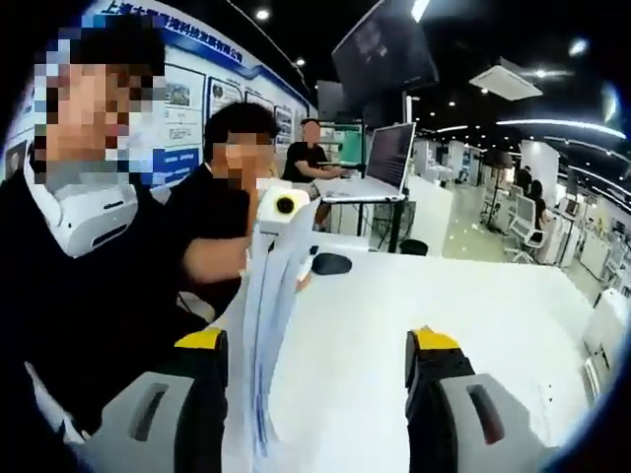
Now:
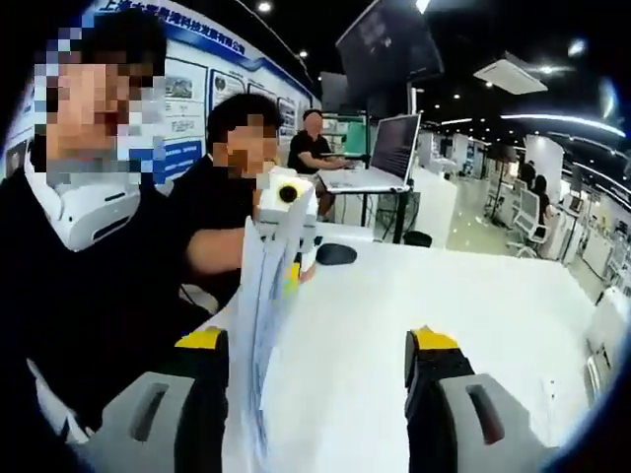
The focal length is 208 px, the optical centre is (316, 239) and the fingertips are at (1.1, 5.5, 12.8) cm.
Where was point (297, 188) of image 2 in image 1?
[294, 200]
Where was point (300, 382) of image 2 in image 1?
[299, 387]
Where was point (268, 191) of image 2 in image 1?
[266, 202]
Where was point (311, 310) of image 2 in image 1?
[307, 319]
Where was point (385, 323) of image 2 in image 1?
[383, 329]
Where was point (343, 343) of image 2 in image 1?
[340, 350]
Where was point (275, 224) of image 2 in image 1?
[273, 234]
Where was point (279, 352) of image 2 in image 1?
[281, 356]
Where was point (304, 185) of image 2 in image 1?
[300, 196]
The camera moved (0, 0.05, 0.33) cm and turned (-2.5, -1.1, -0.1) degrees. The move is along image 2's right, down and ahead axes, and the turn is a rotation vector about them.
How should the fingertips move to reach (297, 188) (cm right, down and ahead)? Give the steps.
Match in image 1: (294, 200)
Lens distortion: small
With the camera's turn undone = (294, 200) rotated by (2.5, 1.1, 0.1) degrees = (298, 191)
Parallax in y = 191 - 188 = 3 px, too small to triangulate
Estimated depth ≈ 25.1 cm
Right of the camera = (x - centre x) * depth / focal length = (297 - 316) * 25.1 / 208 = -2.3 cm
Down from the camera = (y - centre y) * depth / focal length = (188 - 239) * 25.1 / 208 = -6.2 cm
Offset = (right, down, depth) - fingertips = (-2.3, -6.2, 25.1) - (1.1, 5.5, 12.8) = (-3.4, -11.7, 12.3) cm
Would the fingertips close on that exact spot? no
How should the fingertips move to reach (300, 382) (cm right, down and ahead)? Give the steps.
Match in image 1: (299, 387)
Lens distortion: too large to triangulate
Estimated depth ≈ 22.6 cm
Right of the camera ≈ -2.1 cm
Down from the camera ≈ 18.9 cm
Offset = (right, down, depth) - fingertips = (-2.1, 18.9, 22.6) - (1.1, 5.5, 12.8) = (-3.2, 13.4, 9.8) cm
Would the fingertips close on that exact spot? no
